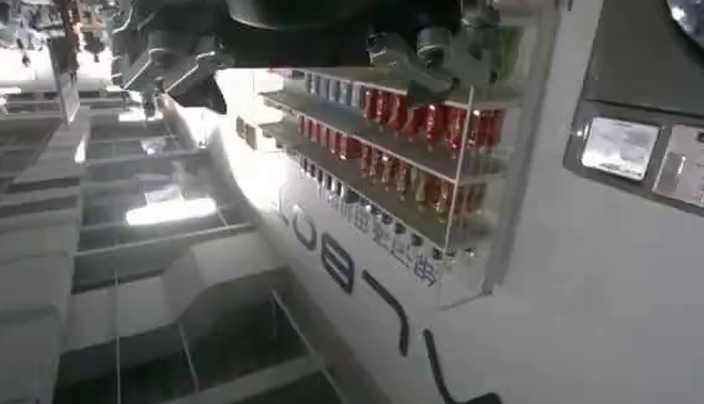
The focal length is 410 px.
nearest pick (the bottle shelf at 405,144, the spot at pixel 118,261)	bottle shelf at 405,144
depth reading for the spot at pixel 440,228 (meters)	1.95
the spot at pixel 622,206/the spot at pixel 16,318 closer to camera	spot at pixel 622,206
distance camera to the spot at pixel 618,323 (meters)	1.61
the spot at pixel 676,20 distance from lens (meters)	0.55
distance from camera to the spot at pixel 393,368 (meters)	3.18
